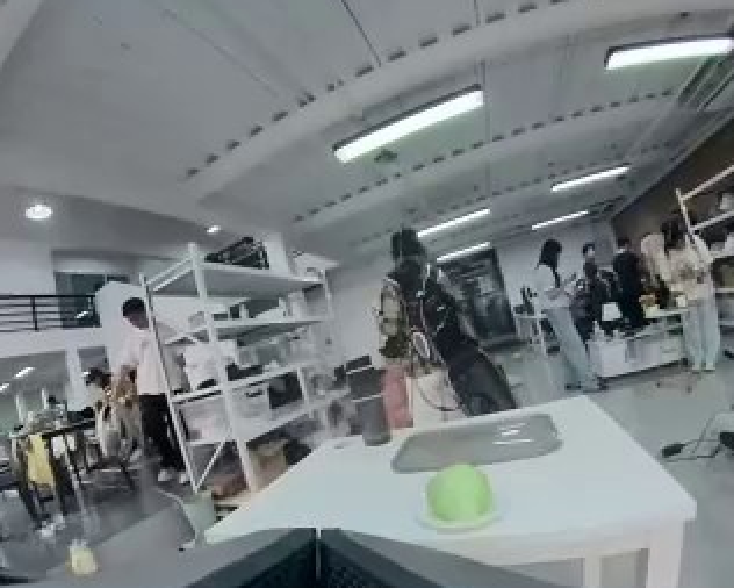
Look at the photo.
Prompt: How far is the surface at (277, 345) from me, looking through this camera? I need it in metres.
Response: about 3.136 metres

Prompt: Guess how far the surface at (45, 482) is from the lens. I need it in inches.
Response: about 74.2 inches

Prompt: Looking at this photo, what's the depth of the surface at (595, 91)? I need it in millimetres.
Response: about 3233 millimetres

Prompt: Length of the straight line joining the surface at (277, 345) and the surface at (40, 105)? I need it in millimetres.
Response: about 2598 millimetres

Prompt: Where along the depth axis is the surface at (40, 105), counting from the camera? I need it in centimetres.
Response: about 153.7 centimetres

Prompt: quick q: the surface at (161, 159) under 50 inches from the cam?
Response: no

